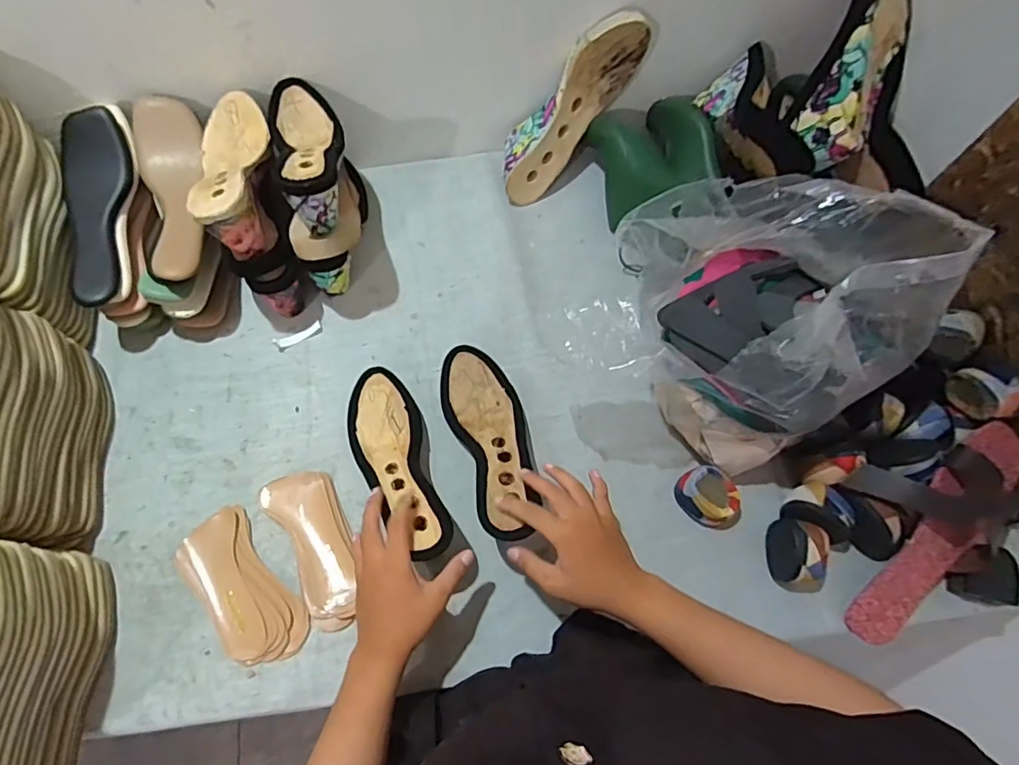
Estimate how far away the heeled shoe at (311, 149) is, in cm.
60.7
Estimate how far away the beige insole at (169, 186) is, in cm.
63.8
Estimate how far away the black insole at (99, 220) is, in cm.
65.0
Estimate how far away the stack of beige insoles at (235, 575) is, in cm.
58.8
